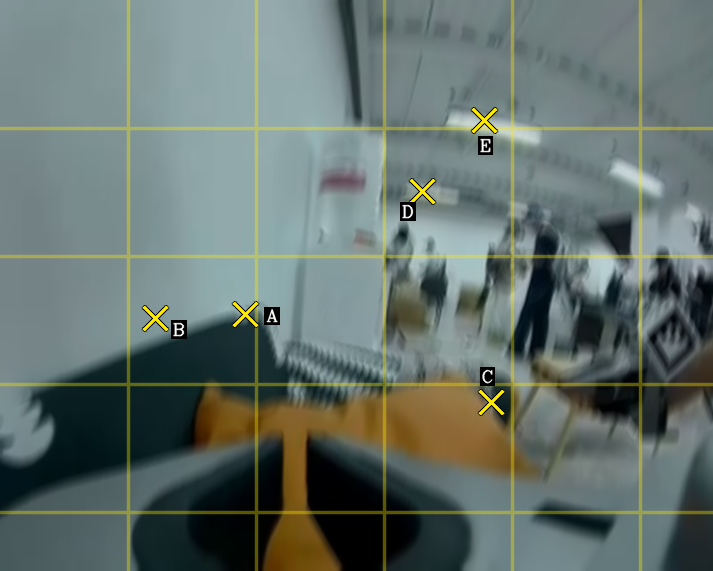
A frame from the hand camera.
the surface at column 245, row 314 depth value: 47.8 cm
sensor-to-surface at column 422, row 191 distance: 536.1 cm
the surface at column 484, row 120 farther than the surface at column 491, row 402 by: 217.4 cm
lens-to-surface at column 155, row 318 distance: 26.1 cm
